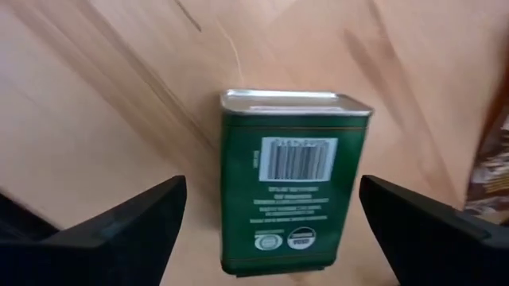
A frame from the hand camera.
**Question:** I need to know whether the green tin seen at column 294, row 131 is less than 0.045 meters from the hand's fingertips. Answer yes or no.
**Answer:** Yes.

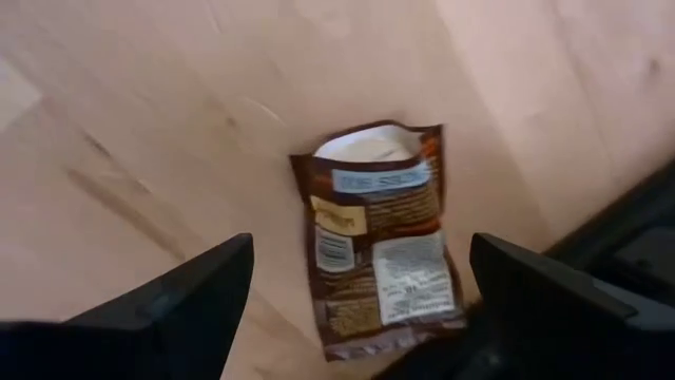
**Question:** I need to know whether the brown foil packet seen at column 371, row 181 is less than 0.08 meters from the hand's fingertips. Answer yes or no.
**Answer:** Yes.

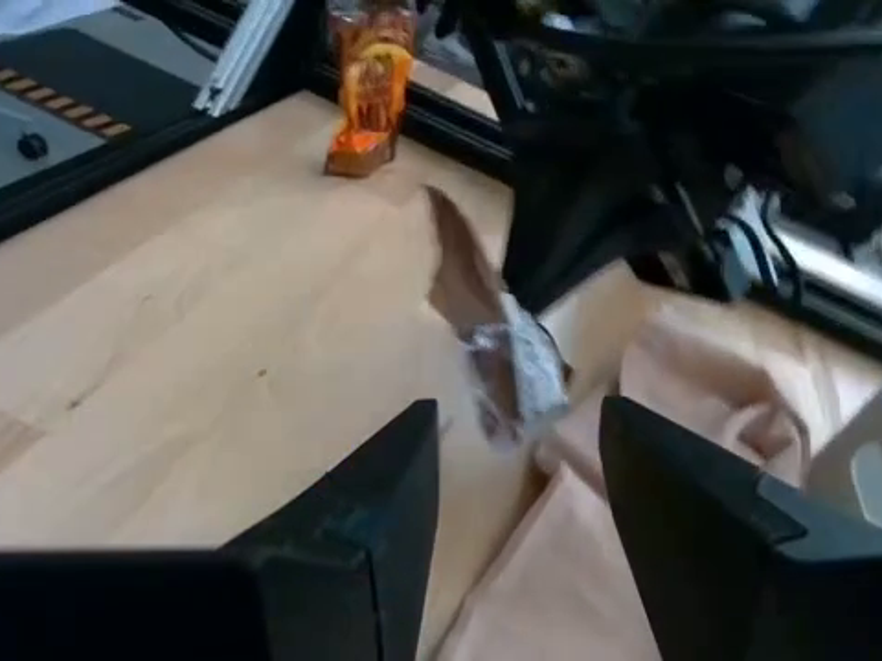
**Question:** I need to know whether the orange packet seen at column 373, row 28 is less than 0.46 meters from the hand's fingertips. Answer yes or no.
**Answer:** Yes.

